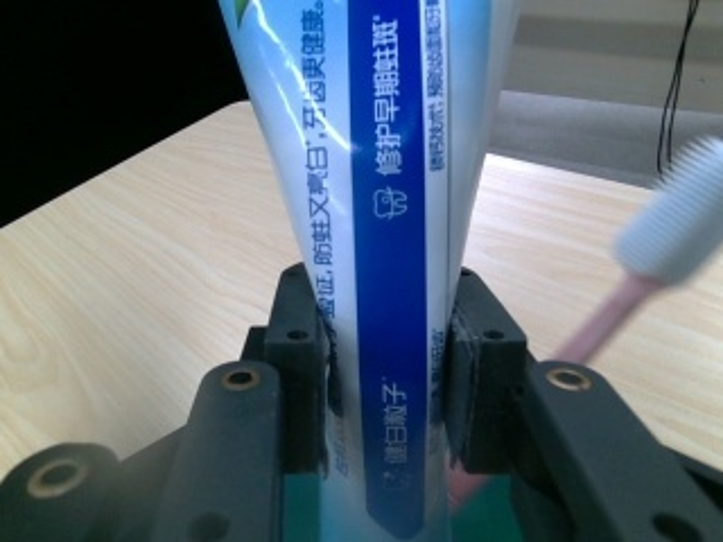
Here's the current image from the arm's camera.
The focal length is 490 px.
Q1. Which is the closer of the two, the spot at pixel [629, 28] or the pink toothbrush at [690, 213]?
A1. The pink toothbrush at [690, 213]

Q2. Which is the closer of the two, the spot at pixel [699, 240] or the spot at pixel [681, 120]?
A2. The spot at pixel [699, 240]

Q3. Which is the closer of the two, the tube at [385, 226] or the spot at pixel [640, 265]?
A3. The tube at [385, 226]

Q4. Which is the closer of the two, the spot at pixel [220, 265] or the spot at pixel [568, 317]?
A4. The spot at pixel [568, 317]

Q5. Estimate the distance from the camera to the spot at pixel [161, 179]. Report lengths in inches.
A5. 18.1 in

